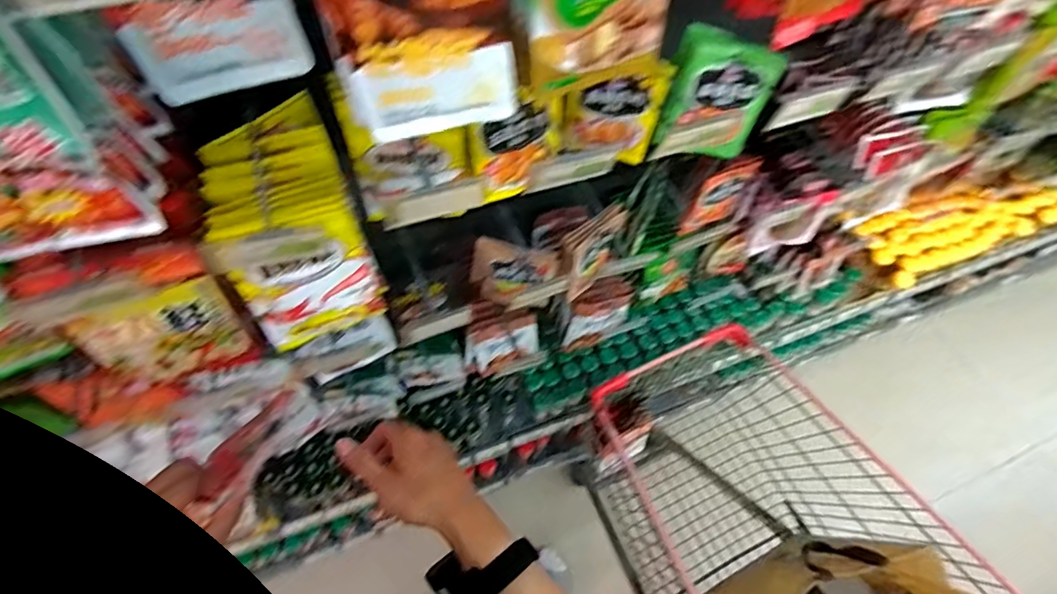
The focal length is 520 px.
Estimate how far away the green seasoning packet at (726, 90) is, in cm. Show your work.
Edge pixels: (704, 23), (649, 160)
True span ≈ 20.2 cm
Apparent span = √((704 − 649)² + (160 − 23)²) = 148 px
Distance = focal length × true span / apparent span = 520 × 20.2 / 148 = 71.0 cm
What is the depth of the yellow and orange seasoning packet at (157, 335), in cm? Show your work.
Edge pixels: (61, 326), (253, 343)
True span ≈ 20.9 cm
Apparent span = √((253 − 61)² + (343 − 326)²) = 193 px
Distance = focal length × true span / apparent span = 520 × 20.9 / 193 = 56.3 cm
